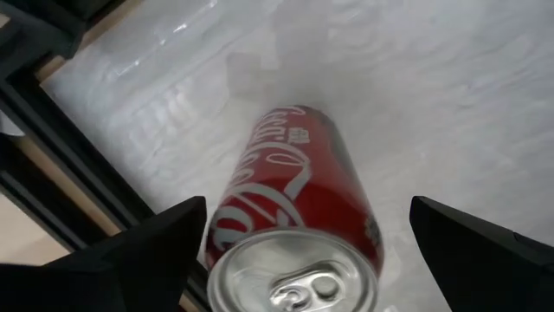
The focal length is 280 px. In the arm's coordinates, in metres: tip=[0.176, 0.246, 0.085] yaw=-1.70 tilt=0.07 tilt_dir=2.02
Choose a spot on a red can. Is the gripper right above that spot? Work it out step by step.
Red can: pixel (295, 187)
Going straight down, the gripper lands at: (305, 207)
Error right in the image ≈ -0.004 m
Error up in the image ≈ 0.017 m
Image right, in the arm's axes = (cos(yaw), sin(yaw)) = (cos(-1.70), sin(-1.70)) = (-0.129, -0.992)
Image up, in the arm's axes = (-sin(yaw), cos(yaw)) = (0.992, -0.129)
Move = error right · image right + error up · image up = -0.004 · (-0.129, -0.992) + 0.017 · (0.992, -0.129) = (0.017, 0.002) m
Target = tip + move = (0.176, 0.246) + (0.017, 0.002) = (0.193, 0.248) m
Length of the move = √(0.017² + 0.002²) = 0.017 m
Lined up (within 0.02 m)? 0.017 < 0.02, so yes
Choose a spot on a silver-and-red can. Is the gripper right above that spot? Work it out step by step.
Silver-and-red can: pixel (295, 245)
Going straight down, the gripper lands at: (305, 207)
Error right in the image ≈ -0.004 m
Error up in the image ≈ 0.007 m, ignoring height (the point only appears below the landing spot because of the viewpoint)
Image right, in the arm's axes = (cos(yaw), sin(yaw)) = (cos(-1.70), sin(-1.70)) = (-0.129, -0.992)
Image up, in the arm's axes = (-sin(yaw), cos(yaw)) = (0.992, -0.129)
Move = error right · image right + error up · image up = -0.004 · (-0.129, -0.992) + 0.007 · (0.992, -0.129) = (0.007, 0.003) m
Target = tip + move = (0.176, 0.246) + (0.007, 0.003) = (0.183, 0.249) m
Length of the move = √(0.007² + 0.003²) = 0.008 m
Lined up (within 0.02 m)? 0.008 < 0.02, so yes
